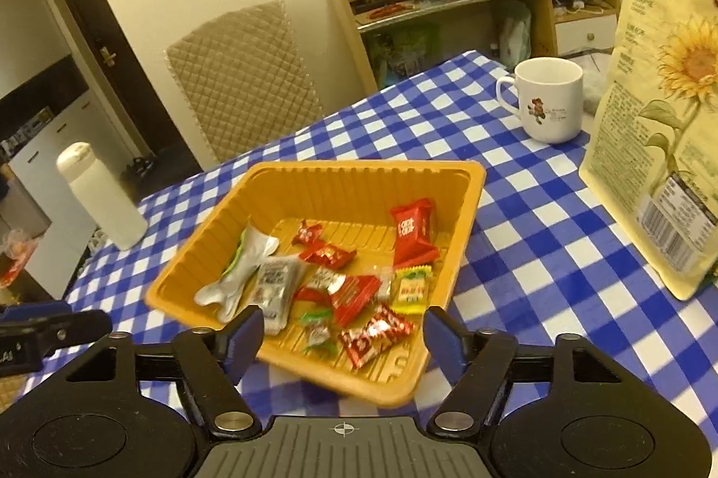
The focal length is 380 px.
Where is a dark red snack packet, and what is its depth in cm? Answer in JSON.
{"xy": [415, 248], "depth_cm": 32.4}
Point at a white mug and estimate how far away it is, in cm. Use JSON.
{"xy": [549, 85], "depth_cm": 33.8}
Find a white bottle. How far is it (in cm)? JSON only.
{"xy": [103, 196], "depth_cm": 48.9}
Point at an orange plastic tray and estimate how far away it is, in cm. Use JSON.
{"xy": [348, 196], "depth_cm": 39.1}
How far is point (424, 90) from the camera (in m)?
0.573
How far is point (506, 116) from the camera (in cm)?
45.8
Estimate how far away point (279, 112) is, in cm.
121.6
